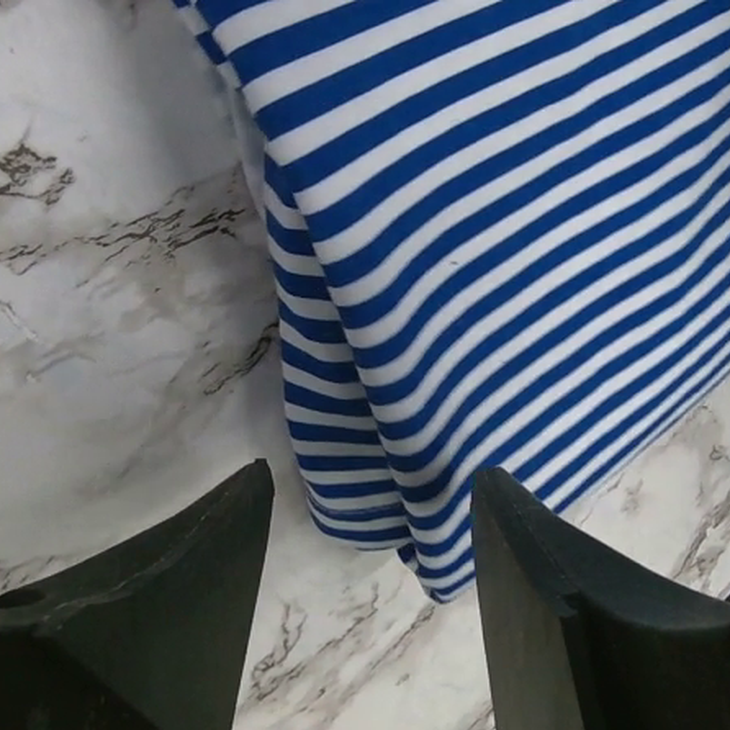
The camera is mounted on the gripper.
Which way, and how far, should the hand shift sideways to be centered on the striped garment at [534, 246]?
(a) 0.038 meters right
(b) 0.038 meters left
a
If the gripper moves 0.1 meters in the direction it points, is it still short of the striped garment at [534, 246], or not?
(a) Yes
(b) No
b
